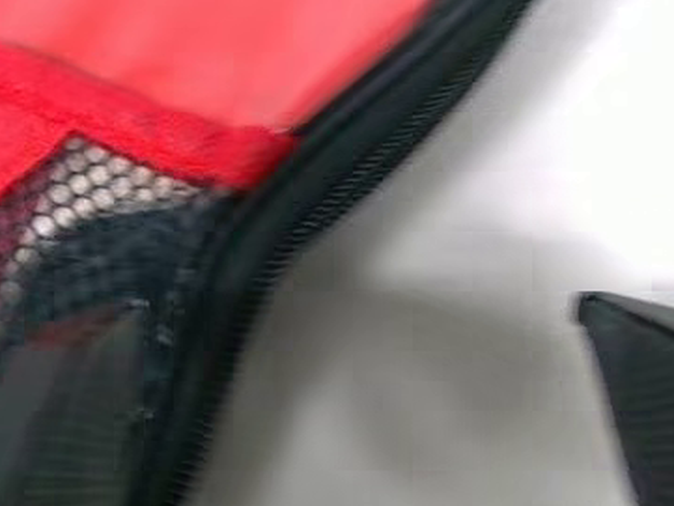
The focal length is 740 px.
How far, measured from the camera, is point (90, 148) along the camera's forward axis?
0.412 feet

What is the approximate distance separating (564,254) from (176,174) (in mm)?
72

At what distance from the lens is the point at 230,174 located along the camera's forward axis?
0.117 metres

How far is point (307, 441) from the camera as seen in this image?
14.0 centimetres

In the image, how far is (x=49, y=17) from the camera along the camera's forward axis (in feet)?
0.455

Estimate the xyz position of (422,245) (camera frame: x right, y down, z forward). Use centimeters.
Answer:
(1.6, -0.1, 14.5)

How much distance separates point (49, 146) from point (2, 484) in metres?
0.081

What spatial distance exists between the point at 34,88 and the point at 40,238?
0.028 m

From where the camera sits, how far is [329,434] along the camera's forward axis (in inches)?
5.49

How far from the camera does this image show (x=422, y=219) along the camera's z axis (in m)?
0.145

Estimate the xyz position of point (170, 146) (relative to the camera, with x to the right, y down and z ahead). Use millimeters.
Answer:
(-28, -18, 122)

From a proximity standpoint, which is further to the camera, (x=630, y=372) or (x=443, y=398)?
(x=443, y=398)

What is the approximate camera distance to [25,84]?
5.13 inches

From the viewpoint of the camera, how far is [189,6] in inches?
5.24

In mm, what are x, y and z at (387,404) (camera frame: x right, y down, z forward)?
(9, 28, 139)

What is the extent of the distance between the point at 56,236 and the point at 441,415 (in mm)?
76

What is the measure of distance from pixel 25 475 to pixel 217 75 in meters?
0.083

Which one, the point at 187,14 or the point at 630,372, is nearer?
the point at 630,372

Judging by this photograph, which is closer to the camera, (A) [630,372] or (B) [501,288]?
(A) [630,372]

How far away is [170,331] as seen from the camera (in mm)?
113

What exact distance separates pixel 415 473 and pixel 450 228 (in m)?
0.046
